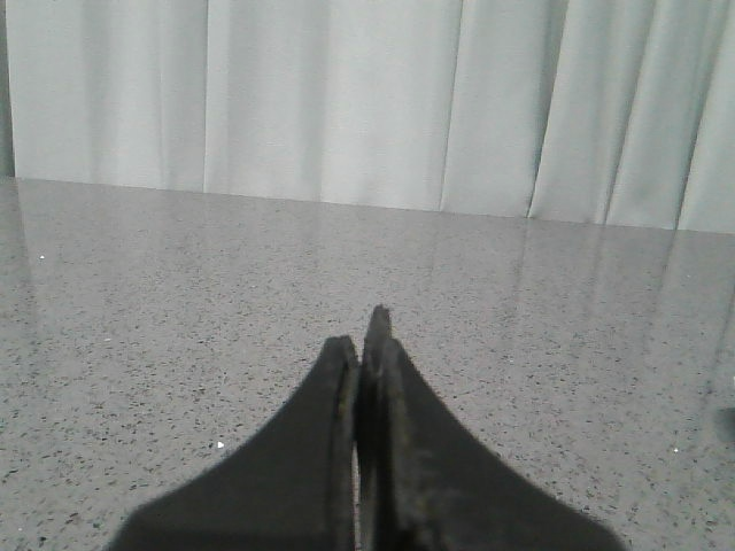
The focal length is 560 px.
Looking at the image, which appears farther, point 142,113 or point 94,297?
point 142,113

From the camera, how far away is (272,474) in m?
0.07

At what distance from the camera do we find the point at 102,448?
257mm

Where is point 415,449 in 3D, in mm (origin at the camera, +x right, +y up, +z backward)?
(6, -27, -76)

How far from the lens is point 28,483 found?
0.23 m

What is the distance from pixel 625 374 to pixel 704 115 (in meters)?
0.50

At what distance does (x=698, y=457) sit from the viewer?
28.0cm

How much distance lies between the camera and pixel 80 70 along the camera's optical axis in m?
0.69

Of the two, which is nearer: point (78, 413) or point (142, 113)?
point (78, 413)

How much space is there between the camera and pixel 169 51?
0.69 meters

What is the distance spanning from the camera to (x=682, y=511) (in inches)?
9.59

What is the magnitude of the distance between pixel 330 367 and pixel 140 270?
1.346 ft

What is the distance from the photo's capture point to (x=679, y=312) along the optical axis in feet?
1.53

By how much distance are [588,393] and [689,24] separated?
21.64 inches

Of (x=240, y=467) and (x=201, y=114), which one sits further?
(x=201, y=114)

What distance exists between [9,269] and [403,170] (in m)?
0.45

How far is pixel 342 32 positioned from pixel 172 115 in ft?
0.78

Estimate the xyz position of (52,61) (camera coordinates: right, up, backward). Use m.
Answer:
(-0.384, 0.229, -0.690)

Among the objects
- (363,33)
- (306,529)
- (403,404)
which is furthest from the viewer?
(363,33)

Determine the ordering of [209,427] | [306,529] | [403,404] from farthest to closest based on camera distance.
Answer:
1. [209,427]
2. [403,404]
3. [306,529]

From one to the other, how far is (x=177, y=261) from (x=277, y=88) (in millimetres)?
297

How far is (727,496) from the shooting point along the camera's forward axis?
10.01 inches

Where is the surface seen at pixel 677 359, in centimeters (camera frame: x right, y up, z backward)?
(20.8, -7.4, -38.2)
